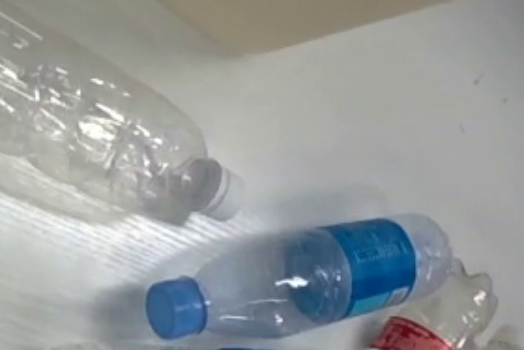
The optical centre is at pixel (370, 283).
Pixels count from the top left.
1. Give the blue-labelled bottle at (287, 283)'s coordinates in the camera frame, in inches, with axes x right, y down, z forward.
(-1.9, 0.0, 16.9)
